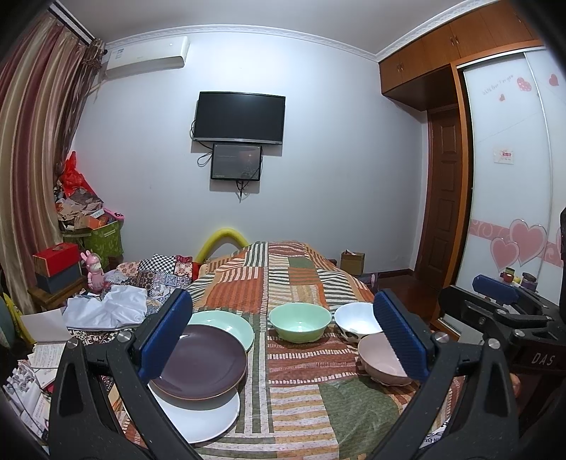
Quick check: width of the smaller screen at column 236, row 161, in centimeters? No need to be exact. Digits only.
39

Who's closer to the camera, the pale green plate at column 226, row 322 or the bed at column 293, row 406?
bed

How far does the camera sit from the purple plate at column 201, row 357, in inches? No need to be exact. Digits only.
13

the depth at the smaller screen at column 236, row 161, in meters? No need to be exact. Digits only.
1.62

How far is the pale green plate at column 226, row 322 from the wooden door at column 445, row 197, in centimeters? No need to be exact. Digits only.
234

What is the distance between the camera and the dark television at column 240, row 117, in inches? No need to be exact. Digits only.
62

